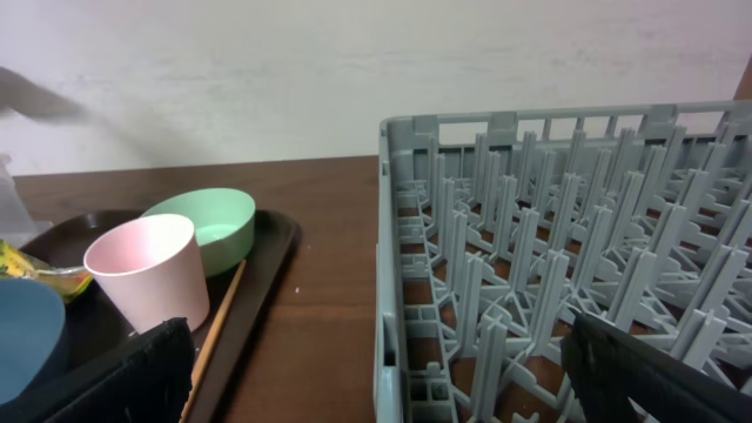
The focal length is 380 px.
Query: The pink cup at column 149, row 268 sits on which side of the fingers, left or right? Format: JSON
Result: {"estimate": "left"}
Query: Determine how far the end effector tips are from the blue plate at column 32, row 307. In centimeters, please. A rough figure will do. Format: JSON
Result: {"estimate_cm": 33}
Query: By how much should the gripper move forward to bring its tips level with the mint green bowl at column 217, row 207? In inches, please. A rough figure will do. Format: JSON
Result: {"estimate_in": 13}
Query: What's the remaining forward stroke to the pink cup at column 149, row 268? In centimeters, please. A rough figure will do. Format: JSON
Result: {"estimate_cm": 14}
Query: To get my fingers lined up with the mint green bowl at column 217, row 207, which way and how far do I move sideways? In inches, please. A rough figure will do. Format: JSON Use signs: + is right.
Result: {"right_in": -7}
